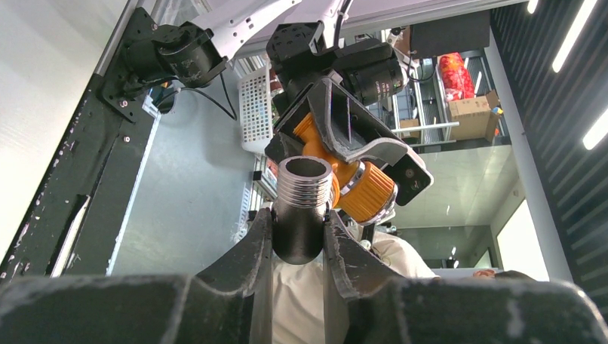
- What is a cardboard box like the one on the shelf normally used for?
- Storing or shipping things
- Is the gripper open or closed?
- The gripper is closed around a threaded metal piece.
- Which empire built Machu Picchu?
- Machu Picchu was built by the Inca Empire.
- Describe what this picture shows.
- A gripper holds a threaded grey metal piece in a workshop-like room, with a robot arm with orange parts, a table, a white basket and shelves holding boxes behind it.
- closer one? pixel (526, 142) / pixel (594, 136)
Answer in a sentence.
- Pixel (594, 136) is in front.
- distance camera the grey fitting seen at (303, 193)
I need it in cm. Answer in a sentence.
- It's roughly 12 cm from the lens.
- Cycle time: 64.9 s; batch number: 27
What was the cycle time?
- The cycle time was 64.9 s.
